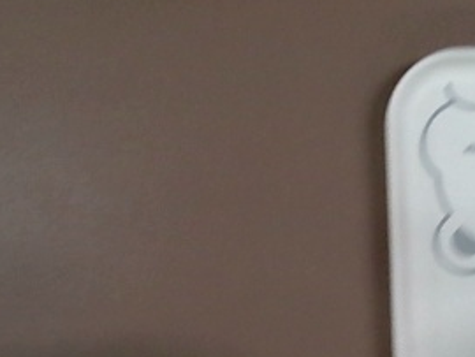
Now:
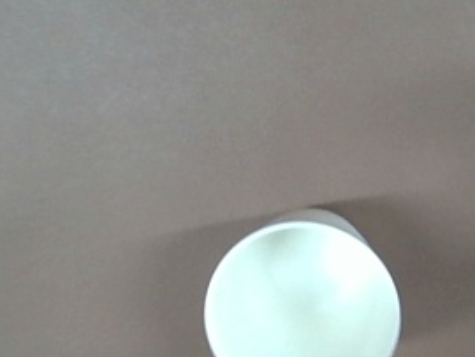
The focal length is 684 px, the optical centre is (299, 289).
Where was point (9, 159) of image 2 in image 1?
out of view
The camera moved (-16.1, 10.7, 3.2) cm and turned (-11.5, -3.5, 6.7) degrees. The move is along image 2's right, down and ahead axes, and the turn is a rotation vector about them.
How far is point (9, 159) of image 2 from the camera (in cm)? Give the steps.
Same point in image 1: out of view, so can't triangulate
Estimated depth ≈ 33.3 cm
